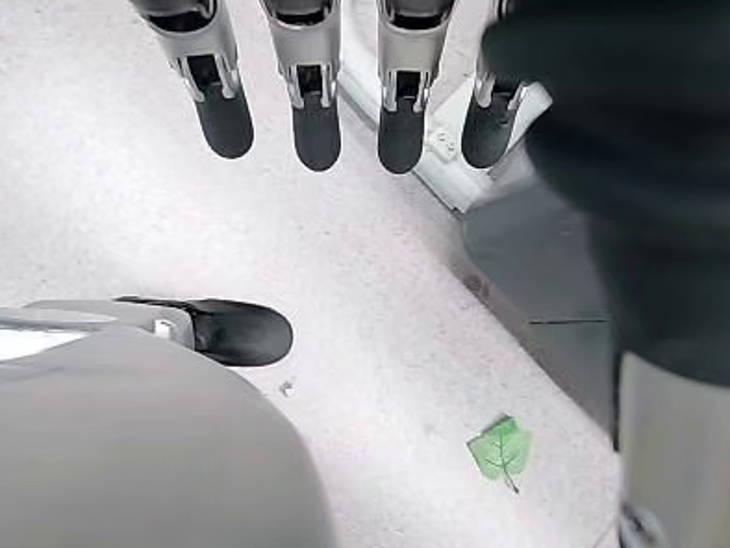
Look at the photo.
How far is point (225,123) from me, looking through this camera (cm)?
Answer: 17.0
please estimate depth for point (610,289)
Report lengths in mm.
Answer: 75
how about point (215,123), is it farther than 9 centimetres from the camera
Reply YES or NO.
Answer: YES
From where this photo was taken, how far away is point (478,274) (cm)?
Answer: 66.8
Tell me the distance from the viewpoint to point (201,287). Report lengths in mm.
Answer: 608
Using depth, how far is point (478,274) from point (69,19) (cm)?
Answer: 48.5
